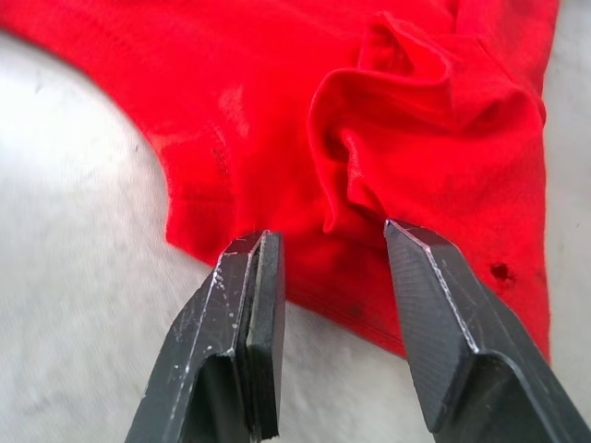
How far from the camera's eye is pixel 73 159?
0.106 metres

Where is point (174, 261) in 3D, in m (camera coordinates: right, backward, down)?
(-0.034, -0.099, 0.012)

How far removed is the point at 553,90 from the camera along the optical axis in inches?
7.00

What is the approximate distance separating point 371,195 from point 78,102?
0.095 meters

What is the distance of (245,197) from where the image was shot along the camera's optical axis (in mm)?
105

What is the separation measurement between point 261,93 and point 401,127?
0.159ft

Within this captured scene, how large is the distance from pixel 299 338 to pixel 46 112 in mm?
102

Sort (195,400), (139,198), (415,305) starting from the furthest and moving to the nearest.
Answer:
1. (139,198)
2. (415,305)
3. (195,400)

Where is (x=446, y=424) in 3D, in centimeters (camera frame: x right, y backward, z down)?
(2.7, -6.5, 3.7)

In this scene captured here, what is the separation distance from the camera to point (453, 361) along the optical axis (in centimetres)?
6.2

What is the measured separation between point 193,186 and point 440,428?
8.1 cm

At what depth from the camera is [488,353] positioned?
5.7 cm

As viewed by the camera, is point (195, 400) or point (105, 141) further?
point (105, 141)

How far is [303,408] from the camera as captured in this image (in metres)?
0.096

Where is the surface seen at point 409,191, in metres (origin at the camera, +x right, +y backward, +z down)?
(0.035, -0.114, -0.009)

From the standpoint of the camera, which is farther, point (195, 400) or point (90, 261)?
point (90, 261)

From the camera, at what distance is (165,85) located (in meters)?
0.116

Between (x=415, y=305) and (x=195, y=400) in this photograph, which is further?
(x=415, y=305)

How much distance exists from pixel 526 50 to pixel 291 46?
0.374ft

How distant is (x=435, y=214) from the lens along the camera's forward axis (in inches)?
4.47

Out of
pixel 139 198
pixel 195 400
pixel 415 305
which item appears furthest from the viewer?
pixel 139 198

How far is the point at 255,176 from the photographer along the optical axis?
0.107m
